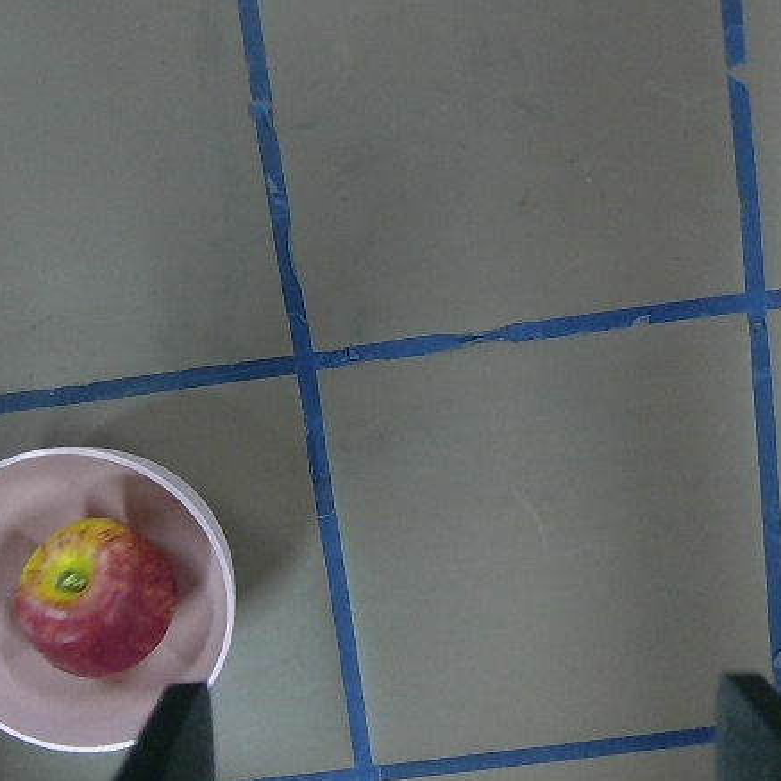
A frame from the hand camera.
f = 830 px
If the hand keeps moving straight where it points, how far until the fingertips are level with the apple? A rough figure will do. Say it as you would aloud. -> Twenty-three centimetres
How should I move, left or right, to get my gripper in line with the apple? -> Left
